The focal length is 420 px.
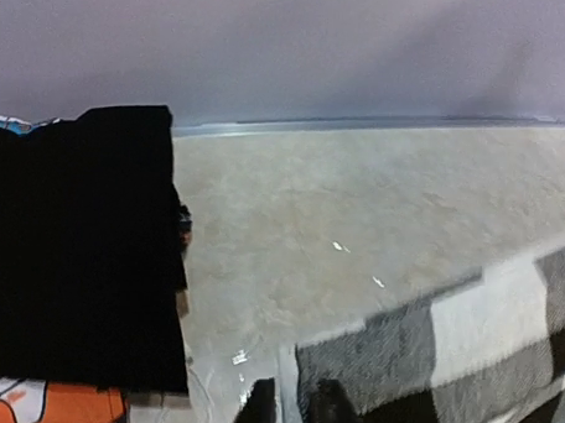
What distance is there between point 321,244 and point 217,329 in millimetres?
134

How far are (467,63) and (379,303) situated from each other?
318mm

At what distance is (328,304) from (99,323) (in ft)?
0.68

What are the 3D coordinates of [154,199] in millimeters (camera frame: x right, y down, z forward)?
(-103, -9, 327)

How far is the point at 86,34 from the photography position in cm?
36.4

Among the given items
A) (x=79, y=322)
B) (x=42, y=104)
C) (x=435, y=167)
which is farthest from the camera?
(x=435, y=167)

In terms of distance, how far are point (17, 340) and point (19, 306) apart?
0.083 feet

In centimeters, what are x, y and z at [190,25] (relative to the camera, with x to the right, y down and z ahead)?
(-9.3, -18.3, 38.2)

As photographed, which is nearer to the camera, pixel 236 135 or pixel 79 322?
pixel 79 322

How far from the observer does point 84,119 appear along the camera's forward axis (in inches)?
13.71

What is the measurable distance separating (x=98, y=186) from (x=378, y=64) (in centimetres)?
33.3

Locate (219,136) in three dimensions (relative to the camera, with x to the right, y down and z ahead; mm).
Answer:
(-74, -88, 488)

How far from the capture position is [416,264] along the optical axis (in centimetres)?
42.0

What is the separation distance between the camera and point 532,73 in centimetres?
49.8

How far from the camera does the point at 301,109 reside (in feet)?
1.66

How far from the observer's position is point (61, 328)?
263 millimetres

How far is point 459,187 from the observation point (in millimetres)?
480

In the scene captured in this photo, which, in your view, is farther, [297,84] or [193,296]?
[297,84]

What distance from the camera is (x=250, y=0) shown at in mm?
369

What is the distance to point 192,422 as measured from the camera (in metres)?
0.32

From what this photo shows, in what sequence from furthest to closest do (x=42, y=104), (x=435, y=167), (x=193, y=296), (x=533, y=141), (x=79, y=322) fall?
(x=533, y=141) → (x=435, y=167) → (x=42, y=104) → (x=193, y=296) → (x=79, y=322)

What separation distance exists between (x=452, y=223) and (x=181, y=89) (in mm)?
341

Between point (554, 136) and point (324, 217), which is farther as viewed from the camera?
point (554, 136)
